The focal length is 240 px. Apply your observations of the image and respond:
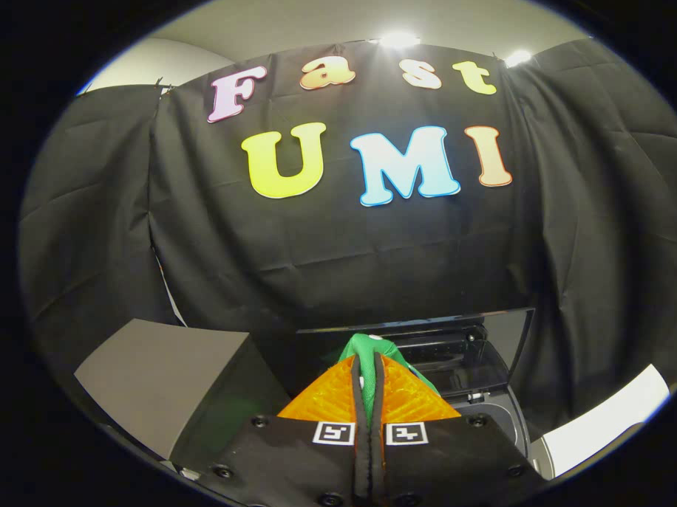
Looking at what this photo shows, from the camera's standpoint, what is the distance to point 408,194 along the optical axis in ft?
2.643

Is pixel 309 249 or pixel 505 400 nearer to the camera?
pixel 505 400

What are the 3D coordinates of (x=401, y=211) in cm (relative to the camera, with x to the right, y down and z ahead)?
(22.0, -17.3, 82.4)

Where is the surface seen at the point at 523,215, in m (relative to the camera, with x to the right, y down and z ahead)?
(0.733, -0.190, 0.756)

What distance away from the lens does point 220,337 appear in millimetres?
343

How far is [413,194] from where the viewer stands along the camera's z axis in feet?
2.637

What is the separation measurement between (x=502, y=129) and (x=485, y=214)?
0.455 meters

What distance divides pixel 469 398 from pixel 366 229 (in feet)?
2.264

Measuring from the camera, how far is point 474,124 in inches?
28.38

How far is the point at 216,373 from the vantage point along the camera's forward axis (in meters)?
0.252

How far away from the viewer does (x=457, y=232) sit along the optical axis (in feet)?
2.662

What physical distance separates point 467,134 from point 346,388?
999mm

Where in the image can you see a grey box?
(171, 377)

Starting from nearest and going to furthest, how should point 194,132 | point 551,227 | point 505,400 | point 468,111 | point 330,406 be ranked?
point 330,406
point 505,400
point 551,227
point 468,111
point 194,132

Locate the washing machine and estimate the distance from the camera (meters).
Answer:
(507, 421), 0.244 meters

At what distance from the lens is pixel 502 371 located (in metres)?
0.300

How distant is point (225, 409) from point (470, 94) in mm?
1315

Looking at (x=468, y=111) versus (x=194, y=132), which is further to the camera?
(x=194, y=132)

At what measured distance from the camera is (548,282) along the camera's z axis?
0.663 m
